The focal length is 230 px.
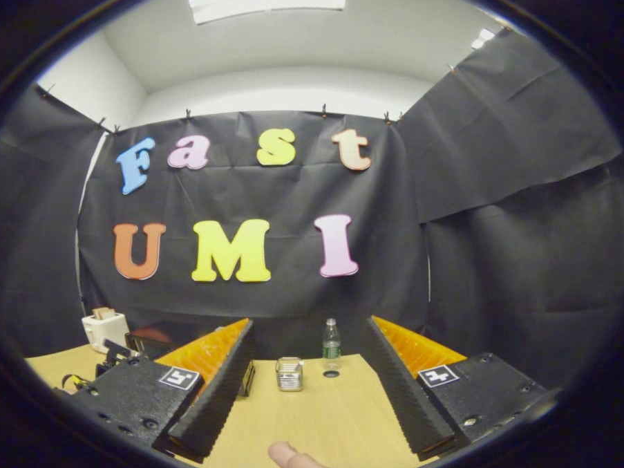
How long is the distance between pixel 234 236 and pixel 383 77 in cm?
202.6

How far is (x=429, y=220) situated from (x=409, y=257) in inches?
8.74

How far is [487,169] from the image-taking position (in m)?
0.578

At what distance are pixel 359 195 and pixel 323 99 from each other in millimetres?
887

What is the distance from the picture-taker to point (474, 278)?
2.121ft

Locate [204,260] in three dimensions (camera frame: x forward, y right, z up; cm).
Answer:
(88.2, -47.1, -13.3)

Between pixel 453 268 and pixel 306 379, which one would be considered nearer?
pixel 306 379

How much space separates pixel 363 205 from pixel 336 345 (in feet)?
2.346

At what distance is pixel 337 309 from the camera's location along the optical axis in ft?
3.002

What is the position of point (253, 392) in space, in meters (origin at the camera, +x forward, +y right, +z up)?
(0.490, -0.174, -0.544)

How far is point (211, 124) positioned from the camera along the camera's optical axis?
1.024 meters

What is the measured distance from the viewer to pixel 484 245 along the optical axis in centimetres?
60.8

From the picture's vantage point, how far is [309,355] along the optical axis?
2.734ft

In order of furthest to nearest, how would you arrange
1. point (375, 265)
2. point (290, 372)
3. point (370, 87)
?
1. point (370, 87)
2. point (375, 265)
3. point (290, 372)

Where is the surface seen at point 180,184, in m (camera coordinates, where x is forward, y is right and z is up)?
(0.929, -0.649, 0.277)

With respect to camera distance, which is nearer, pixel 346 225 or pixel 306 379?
pixel 306 379

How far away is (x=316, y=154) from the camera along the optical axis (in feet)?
3.635

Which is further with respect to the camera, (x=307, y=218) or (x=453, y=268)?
(x=307, y=218)

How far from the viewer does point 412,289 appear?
0.944 meters

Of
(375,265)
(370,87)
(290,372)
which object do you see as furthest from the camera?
(370,87)

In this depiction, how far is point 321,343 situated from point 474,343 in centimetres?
64.6

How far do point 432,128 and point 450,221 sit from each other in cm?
54.3

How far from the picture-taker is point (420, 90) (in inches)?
58.03
